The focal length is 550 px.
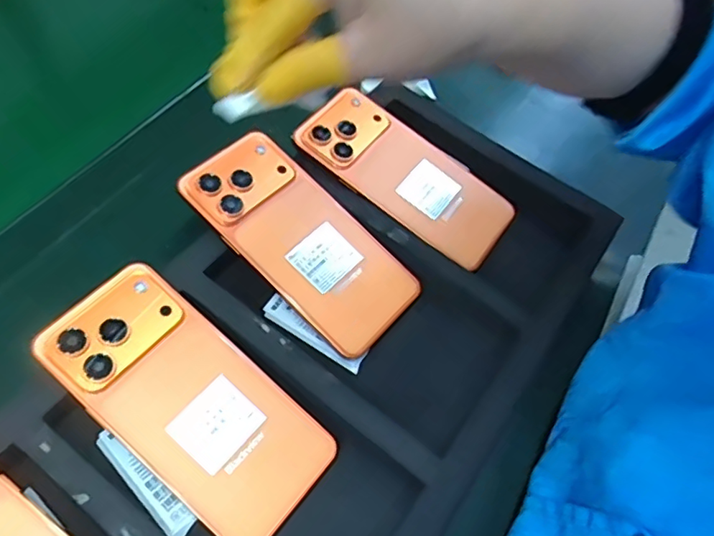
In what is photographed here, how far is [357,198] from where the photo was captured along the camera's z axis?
385mm

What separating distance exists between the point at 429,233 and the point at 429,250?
1.7 cm

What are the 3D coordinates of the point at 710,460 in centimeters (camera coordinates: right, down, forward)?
(13.6, 7.4, 21.0)

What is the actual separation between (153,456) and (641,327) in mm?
254

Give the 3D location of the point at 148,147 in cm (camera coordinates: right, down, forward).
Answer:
(-14.9, -8.6, 38.8)

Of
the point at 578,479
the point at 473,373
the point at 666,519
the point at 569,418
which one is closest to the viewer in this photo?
the point at 666,519

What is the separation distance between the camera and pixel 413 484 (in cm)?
29.3

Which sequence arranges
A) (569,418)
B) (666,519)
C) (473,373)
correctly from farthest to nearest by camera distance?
1. (473,373)
2. (569,418)
3. (666,519)

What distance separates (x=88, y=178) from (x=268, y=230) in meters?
0.134

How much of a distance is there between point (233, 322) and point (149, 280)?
2.14 inches

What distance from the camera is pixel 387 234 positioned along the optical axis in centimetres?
37.4

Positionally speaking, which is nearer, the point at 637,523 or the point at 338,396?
the point at 637,523

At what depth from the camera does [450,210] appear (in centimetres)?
39.9

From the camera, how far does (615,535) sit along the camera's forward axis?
22.7cm

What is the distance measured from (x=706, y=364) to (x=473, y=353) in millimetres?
146

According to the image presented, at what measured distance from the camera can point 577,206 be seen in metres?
0.413

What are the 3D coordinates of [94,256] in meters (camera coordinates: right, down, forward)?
(-0.184, -0.008, 0.382)

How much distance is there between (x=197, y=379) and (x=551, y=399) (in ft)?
0.697

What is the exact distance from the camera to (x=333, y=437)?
0.309m

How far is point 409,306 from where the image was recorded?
35.8 centimetres

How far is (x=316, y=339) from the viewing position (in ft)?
1.139

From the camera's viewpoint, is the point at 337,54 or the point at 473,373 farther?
the point at 473,373
